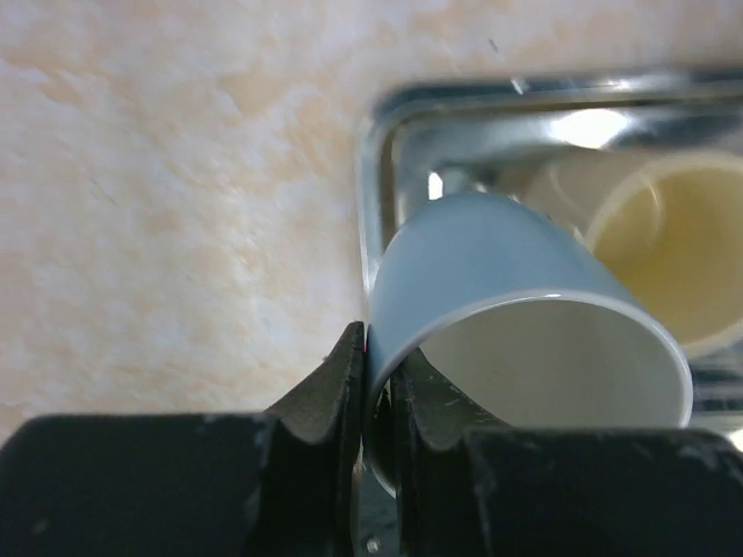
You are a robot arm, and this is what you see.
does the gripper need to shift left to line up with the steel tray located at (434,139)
No.
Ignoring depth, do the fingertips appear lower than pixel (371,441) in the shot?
No.
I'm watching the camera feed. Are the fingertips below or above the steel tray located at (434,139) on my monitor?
Below.
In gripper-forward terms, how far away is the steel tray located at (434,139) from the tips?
Roughly 143 mm.
